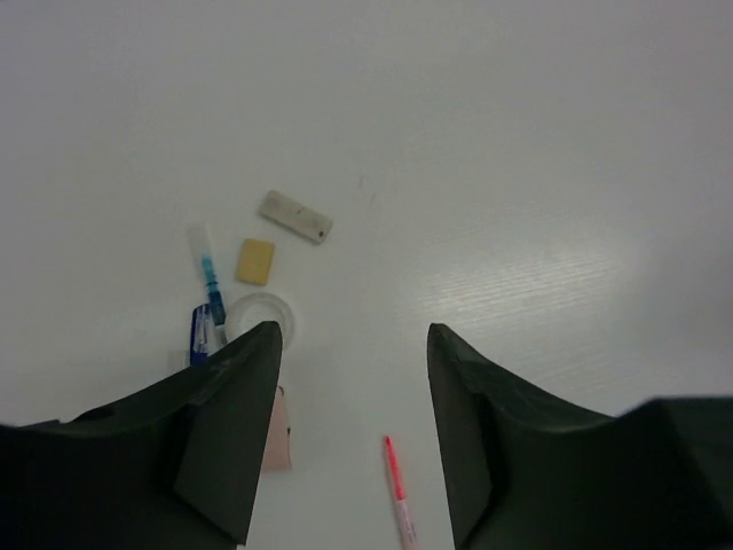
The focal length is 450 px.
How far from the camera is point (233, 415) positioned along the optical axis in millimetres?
95

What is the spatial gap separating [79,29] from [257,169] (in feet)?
0.612

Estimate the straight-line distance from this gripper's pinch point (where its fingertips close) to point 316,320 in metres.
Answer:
0.195

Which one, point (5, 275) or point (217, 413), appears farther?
point (5, 275)

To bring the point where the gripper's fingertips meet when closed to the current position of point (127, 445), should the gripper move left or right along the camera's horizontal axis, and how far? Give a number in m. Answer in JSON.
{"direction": "left", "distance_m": 0.024}

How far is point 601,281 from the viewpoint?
1.153 feet

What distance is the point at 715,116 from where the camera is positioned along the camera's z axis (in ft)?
1.209

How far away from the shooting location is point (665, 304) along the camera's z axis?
1.151ft

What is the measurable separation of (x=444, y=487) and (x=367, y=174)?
0.920 feet

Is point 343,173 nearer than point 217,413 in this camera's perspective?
No

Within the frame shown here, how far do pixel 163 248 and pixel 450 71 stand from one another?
270 millimetres

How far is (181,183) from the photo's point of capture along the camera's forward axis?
0.348 m

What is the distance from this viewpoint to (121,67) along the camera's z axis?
0.356 m

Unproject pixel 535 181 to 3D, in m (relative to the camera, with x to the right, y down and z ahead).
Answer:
(0.133, -0.080, 0.358)

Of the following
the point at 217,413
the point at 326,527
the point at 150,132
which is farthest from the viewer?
the point at 150,132

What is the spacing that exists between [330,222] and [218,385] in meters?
0.258

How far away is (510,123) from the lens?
1.189 feet

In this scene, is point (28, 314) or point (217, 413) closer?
point (217, 413)

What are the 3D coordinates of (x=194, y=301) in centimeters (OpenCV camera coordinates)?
(-13.3, 1.6, 33.9)

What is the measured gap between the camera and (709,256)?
356mm

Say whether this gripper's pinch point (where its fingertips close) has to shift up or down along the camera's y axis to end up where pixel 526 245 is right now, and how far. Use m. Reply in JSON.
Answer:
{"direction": "up", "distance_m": 0.044}

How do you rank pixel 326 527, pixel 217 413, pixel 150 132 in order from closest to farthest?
pixel 217 413 → pixel 326 527 → pixel 150 132

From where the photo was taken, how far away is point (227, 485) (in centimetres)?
9.1

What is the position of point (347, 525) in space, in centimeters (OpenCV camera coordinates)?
(-1.6, 17.9, 32.6)

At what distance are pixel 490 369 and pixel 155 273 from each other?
1.009ft

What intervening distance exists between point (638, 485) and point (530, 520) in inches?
1.09

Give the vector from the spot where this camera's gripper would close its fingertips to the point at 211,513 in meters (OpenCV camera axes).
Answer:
(-0.024, 0.027, -0.067)
